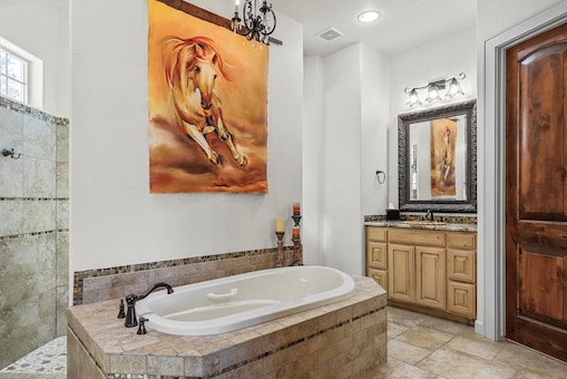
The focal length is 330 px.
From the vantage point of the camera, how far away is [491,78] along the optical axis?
2.76 metres

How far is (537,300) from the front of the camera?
8.26 ft

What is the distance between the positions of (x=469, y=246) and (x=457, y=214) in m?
0.58

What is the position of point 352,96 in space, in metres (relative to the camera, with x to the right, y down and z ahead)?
(0.76, -1.04, 3.81)

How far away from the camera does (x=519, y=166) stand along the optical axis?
104 inches

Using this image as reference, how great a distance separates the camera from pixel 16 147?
229 centimetres

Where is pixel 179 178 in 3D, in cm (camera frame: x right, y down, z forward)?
(-75, -8, 236)

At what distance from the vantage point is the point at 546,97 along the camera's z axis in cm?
247

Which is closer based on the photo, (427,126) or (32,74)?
(32,74)

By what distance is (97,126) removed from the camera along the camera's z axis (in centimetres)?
202

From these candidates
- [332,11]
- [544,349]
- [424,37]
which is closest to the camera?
[544,349]

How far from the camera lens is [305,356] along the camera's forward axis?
1.76 metres

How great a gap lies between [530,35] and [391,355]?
2.50 m

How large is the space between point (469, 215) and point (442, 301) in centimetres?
90

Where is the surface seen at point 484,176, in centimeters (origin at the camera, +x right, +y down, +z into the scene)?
(161, -10, 280)

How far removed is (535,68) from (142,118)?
9.20ft

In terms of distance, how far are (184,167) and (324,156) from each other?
2.08m

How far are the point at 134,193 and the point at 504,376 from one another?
2653 millimetres

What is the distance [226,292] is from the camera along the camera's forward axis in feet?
7.69

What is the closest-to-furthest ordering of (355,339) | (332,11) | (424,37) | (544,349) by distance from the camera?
(355,339) → (544,349) → (332,11) → (424,37)

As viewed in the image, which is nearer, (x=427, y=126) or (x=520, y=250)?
(x=520, y=250)

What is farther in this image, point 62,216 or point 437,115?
point 437,115

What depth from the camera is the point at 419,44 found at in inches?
152
